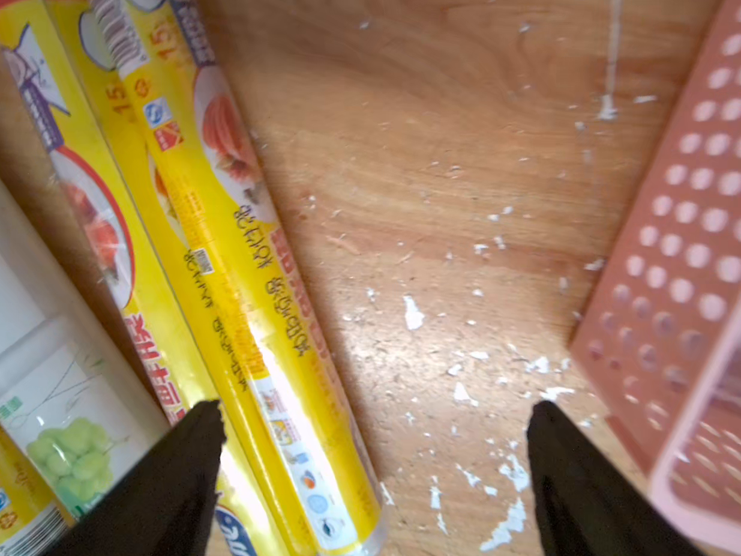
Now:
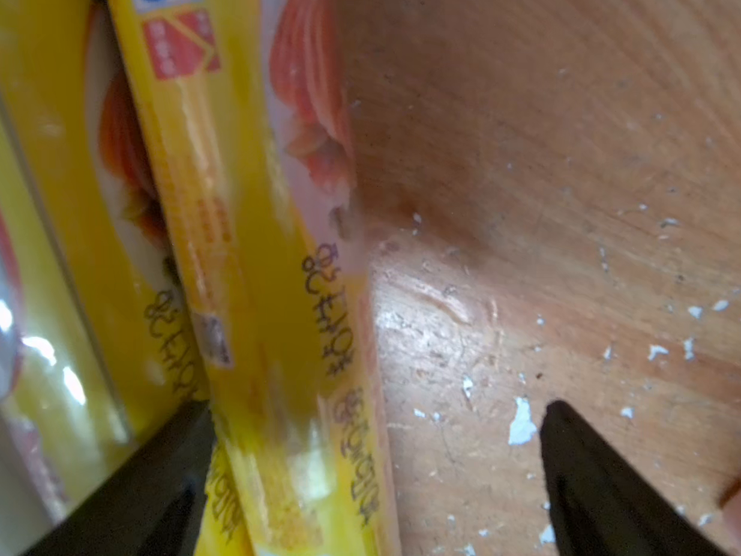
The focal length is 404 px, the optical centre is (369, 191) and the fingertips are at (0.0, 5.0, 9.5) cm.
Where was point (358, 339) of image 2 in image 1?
[273, 252]
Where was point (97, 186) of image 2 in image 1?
[158, 201]
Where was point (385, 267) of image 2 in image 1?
[302, 230]
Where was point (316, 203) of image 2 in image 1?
[235, 187]
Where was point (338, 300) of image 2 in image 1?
[256, 231]
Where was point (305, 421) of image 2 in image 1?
[250, 293]
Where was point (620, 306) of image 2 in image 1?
[445, 224]
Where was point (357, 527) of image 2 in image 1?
[294, 356]
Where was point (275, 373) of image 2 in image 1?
[233, 271]
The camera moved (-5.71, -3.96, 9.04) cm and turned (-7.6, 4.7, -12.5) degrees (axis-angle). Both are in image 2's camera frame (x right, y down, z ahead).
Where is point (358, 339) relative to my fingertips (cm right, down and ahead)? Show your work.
In image 1: (273, 252)
Lens distortion: small
Corrected for the turn = (273, 252) rotated by (7.6, -4.7, 12.5) degrees = (233, 173)
Disparity in y = 173 − 339 = -166 px
Pixels from centre = 173 − 191 = -18 px
Depth = (focal length × move down − pixels from centre × move ahead) ÷ disparity = (404 × (-3.96) − (-18) × 9.04) ÷ (-166) = (-1599.84 − (-162.72)) ÷ (-166) = -1437.12 ÷ (-166) = 8.7 cm
Right of the camera ≈ -0.2 cm
Down from the camera ≈ 3.0 cm
Offset = (right, down, depth) − fingertips = (-0.2, 3.0, 8.7) − (0.0, 5.0, 9.5) = (-0.2, -2.0, -0.8) cm
If I closed now, would that point be between the fingertips? no
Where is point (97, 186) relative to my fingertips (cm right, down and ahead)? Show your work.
In image 1: (158, 201)
Lens distortion: small
Corrected for the turn = (158, 201) rotated by (7.6, -4.7, 12.5) degrees = (120, 94)
Disparity in y = 94 − 186 = -92 px
Pixels from centre = 94 − 191 = -97 px
Depth = (focal length × move down − pixels from centre × move ahead) ÷ disparity = (404 × (-3.96) − (-97) × 9.04) ÷ (-92) = (-1599.84 − (-876.88)) ÷ (-92) = -722.96 ÷ (-92) = 7.9 cm
Right of the camera = (x − centre x) × depth ÷ focal length = (97 − 369) × 7.9 ÷ 404 = -5.3 cm
Down from the camera = (y − centre y) × depth ÷ focal length = (186 − 191) × 7.9 ÷ 404 = -0.1 cm
Offset = (right, down, depth) − fingertips = (-5.3, -0.1, 7.9) − (0.0, 5.0, 9.5) = (-5.3, -5.1, -1.6) cm
If I closed now, would that point be between the fingertips? no
